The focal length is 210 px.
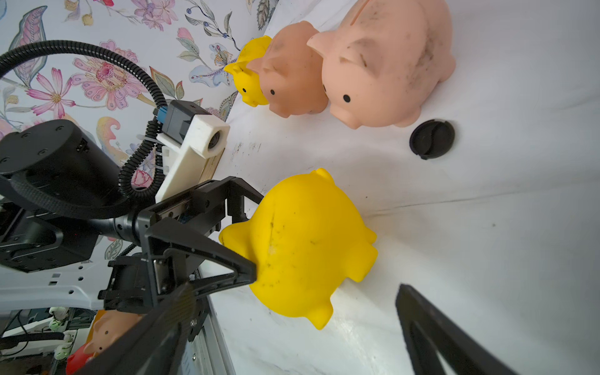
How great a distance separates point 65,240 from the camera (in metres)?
0.189

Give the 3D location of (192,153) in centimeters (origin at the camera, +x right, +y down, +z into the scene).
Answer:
(-8.9, -2.2, 18.6)

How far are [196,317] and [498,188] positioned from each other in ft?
1.538

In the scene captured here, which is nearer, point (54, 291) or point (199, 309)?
point (54, 291)

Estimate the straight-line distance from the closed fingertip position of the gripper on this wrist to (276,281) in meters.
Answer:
0.054

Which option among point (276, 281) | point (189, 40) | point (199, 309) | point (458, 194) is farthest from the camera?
point (189, 40)

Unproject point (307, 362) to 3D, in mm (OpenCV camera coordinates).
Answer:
(16, 178, 219)

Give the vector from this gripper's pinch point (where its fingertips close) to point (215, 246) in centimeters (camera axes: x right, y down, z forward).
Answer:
(-5.7, -0.6, 5.6)

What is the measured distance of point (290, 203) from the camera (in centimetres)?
14.7

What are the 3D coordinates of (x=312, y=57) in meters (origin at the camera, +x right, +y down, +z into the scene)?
(0.024, -0.141, 0.260)

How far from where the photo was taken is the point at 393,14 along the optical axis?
0.153 m

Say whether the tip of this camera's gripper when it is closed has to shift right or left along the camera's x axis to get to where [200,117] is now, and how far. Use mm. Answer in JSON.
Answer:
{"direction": "left", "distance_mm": 77}

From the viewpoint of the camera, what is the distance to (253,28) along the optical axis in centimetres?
69.0

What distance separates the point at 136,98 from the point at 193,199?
54.6 cm

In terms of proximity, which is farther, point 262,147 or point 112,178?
point 262,147

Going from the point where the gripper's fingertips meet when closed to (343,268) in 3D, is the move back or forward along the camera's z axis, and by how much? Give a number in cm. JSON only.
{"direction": "forward", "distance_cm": 6.0}

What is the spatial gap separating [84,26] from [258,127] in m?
0.466

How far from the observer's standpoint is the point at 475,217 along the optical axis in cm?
15.8

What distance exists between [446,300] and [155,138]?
0.268 meters

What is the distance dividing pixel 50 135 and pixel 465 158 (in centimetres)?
32.9

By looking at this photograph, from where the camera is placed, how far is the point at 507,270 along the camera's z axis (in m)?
0.138

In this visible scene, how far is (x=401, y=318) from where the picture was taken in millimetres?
94

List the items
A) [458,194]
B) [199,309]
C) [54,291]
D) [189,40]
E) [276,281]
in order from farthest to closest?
1. [189,40]
2. [199,309]
3. [54,291]
4. [458,194]
5. [276,281]

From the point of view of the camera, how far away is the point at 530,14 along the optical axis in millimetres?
171

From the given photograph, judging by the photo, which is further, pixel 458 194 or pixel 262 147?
pixel 262 147

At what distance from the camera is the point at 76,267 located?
1.050 feet

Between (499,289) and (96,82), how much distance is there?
0.793 meters
